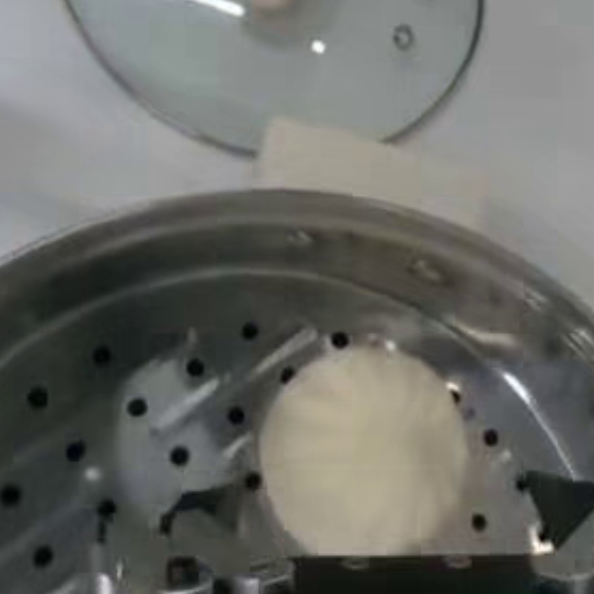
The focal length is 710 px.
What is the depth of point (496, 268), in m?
0.221
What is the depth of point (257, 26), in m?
0.454
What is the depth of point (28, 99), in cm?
41.0
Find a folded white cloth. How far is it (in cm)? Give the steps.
Position in the image: (374, 163)
Opposite edges: (261, 149), (485, 196)
Apparent size = √((485 − 261)² + (196 − 149)²) = 229 px
Physical size ≈ 7.8 cm
Distance = focal length × physical size ÷ apparent size = 710 × 7.8 ÷ 229 = 24.2 cm
